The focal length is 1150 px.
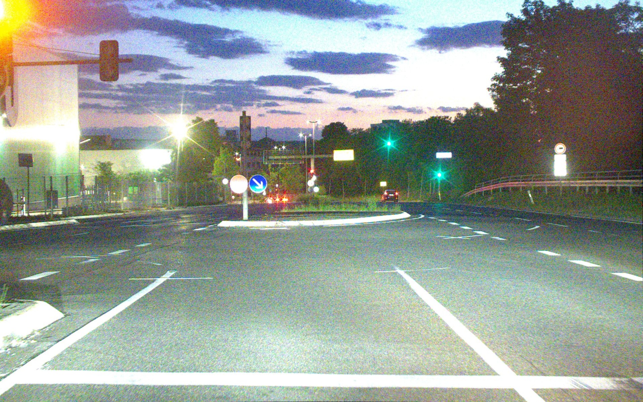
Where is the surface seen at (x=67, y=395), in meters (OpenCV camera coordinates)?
(-1.72, 1.35, 7.84)

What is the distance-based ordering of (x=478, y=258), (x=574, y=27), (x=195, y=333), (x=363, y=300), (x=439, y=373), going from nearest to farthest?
1. (x=439, y=373)
2. (x=195, y=333)
3. (x=363, y=300)
4. (x=478, y=258)
5. (x=574, y=27)

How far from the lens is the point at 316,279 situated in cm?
1742

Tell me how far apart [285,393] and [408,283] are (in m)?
9.13

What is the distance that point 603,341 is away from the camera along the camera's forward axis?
10.8 meters

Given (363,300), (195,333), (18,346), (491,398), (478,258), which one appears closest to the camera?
(491,398)

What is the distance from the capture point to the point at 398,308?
13.5 metres

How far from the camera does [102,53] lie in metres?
38.6

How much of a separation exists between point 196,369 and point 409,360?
182 cm

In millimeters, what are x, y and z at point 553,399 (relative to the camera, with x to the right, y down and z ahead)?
(1594, 1370, 7828)

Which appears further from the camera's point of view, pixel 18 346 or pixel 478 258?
pixel 478 258

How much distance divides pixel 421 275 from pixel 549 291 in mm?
3052

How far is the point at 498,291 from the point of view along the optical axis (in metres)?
15.7

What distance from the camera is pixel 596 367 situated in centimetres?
935

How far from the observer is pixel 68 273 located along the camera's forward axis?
18.8 metres

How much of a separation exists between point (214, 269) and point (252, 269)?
633 mm

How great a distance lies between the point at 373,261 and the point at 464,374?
41.2ft

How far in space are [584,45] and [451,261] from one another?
149 feet

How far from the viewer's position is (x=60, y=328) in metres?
11.3

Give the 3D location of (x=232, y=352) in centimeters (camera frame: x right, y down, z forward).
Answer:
(-74, 132, 977)

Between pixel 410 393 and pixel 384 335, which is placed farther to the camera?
pixel 384 335

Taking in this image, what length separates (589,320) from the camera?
40.8ft

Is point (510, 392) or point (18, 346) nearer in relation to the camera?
point (510, 392)
